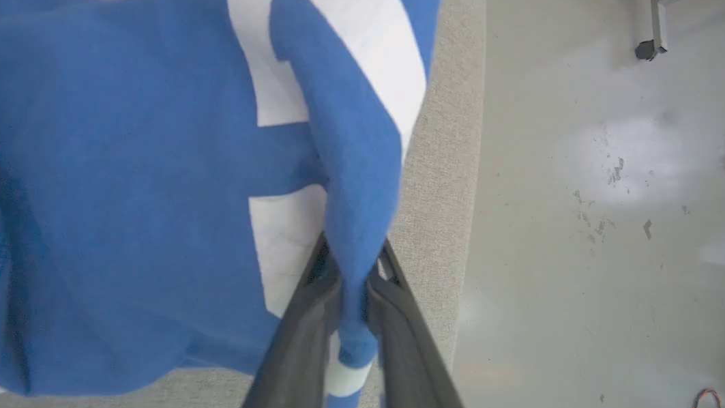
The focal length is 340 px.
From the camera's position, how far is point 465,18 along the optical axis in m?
0.270

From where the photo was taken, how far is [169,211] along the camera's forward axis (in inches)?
4.41

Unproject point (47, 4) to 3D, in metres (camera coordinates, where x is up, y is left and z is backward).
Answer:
(0.081, 0.127, -0.122)

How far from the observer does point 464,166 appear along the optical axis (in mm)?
256

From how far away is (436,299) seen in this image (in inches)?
9.27

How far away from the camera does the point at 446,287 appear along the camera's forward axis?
24.0cm

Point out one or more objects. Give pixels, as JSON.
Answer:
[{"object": "pale floor", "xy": [584, 164]}, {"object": "garment", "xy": [107, 164]}]

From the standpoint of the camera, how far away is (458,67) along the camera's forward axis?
259mm

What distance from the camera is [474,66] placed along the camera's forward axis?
0.272 metres

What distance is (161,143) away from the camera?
11.3 centimetres
